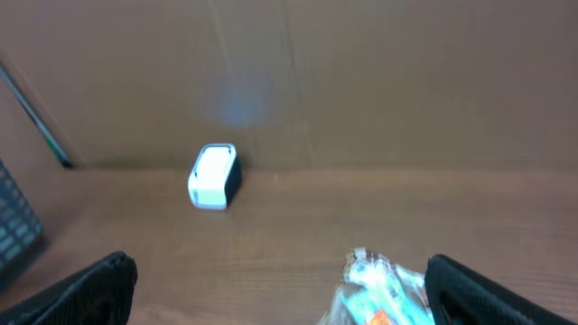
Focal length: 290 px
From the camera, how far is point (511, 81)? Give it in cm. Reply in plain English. The z-distance from the camera to point (511, 81) is 49.5 centimetres.
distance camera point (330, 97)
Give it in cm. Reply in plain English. Measured from the camera, point (330, 97) is 59.3 centimetres away.
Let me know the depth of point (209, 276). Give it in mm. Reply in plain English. In this image, the depth of point (209, 276) is roughly 493 millimetres.
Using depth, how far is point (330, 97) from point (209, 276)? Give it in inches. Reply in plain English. The Euclidean distance from point (330, 97) to point (209, 276) measures 15.9 inches.
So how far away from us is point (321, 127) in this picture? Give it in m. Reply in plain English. Point (321, 127) sits 0.639 metres from the camera.
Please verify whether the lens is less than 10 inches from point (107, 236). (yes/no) No.
